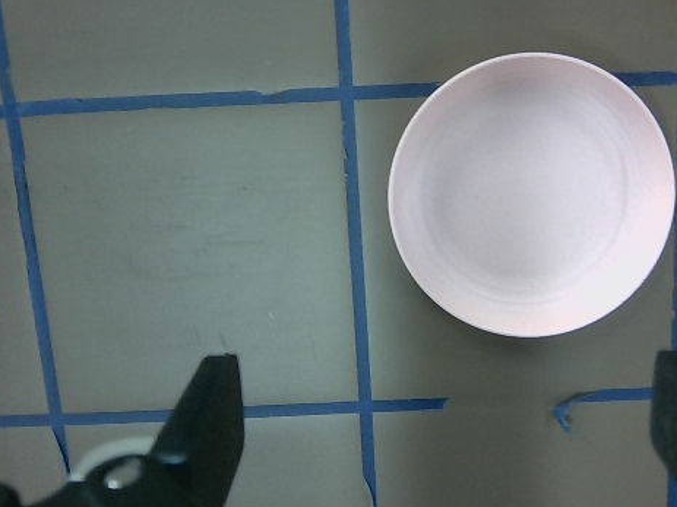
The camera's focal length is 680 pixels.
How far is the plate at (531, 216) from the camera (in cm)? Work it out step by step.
Real size ≈ 19.4 cm
Edges: (388, 195), (674, 195)
Apparent size = 674 − 388 = 286 px
Depth = focal length × real size / apparent size = 680 × 19.4 / 286 = 46.1 cm
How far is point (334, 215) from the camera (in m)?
0.490
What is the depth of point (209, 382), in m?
0.129
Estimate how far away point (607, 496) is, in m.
0.532
